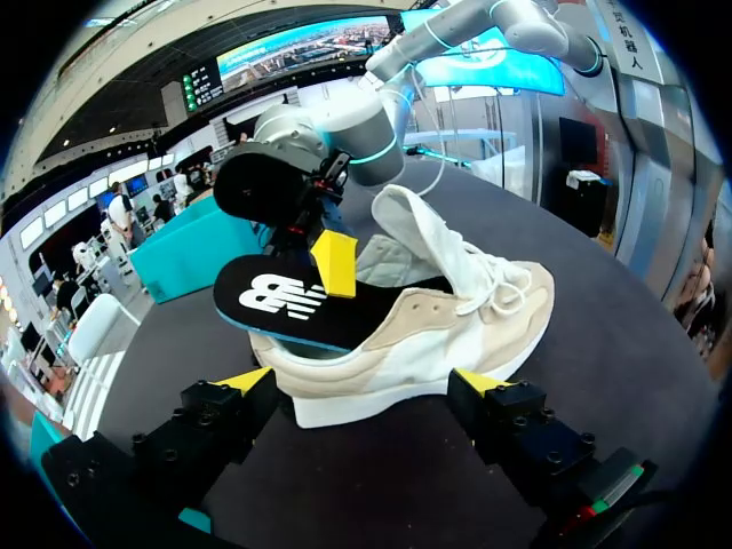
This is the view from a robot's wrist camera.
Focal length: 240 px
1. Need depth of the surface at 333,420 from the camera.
around 175 mm
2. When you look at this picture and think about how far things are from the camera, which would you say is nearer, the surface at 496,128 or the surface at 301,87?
the surface at 496,128
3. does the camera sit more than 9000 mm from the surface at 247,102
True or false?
false
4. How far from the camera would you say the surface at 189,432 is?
around 45 mm
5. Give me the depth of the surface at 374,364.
around 141 mm
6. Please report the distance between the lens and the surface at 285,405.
around 205 mm
